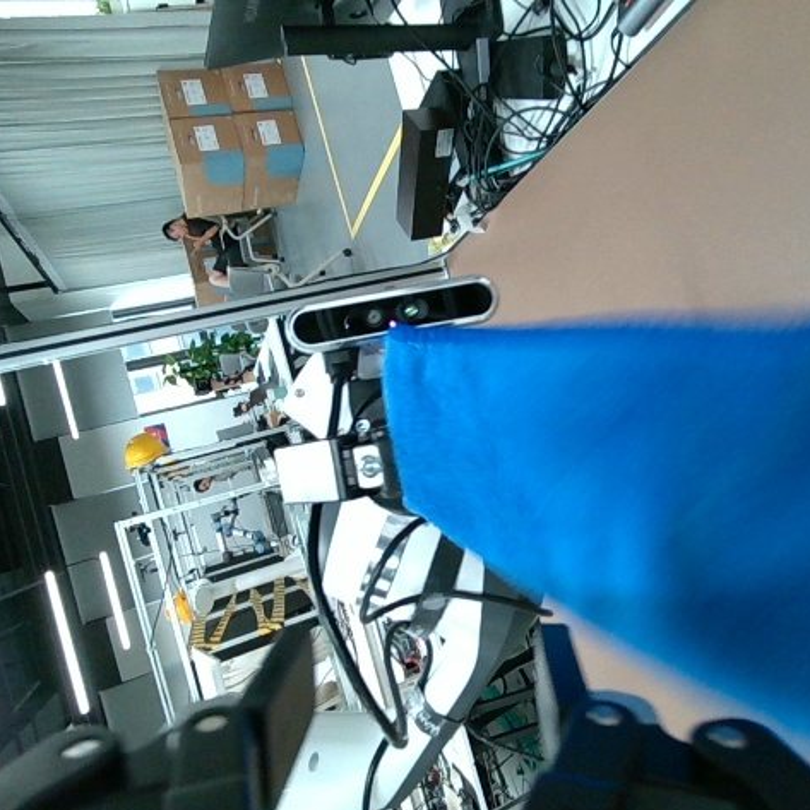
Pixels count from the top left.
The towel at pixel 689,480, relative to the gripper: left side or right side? Right, I think.
